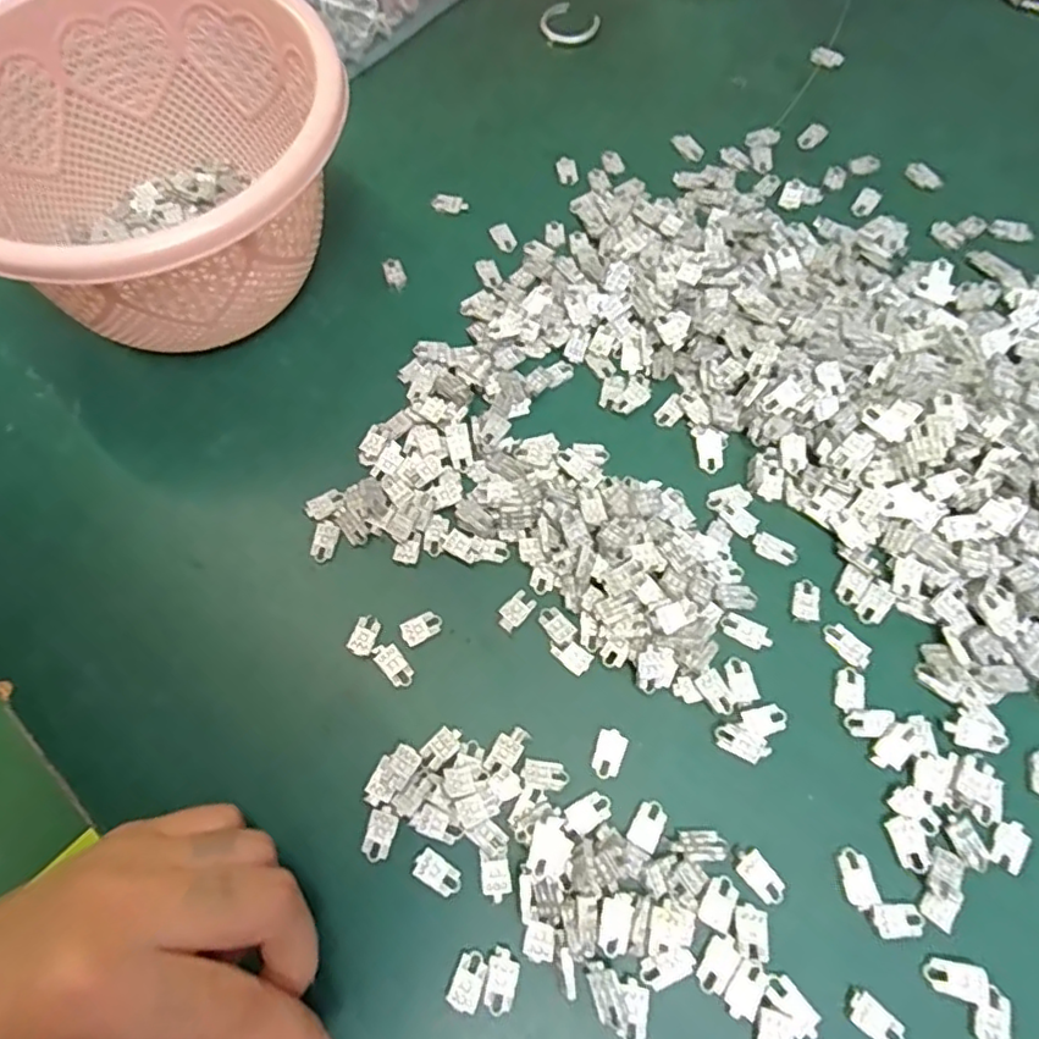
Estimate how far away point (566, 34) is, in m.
0.365
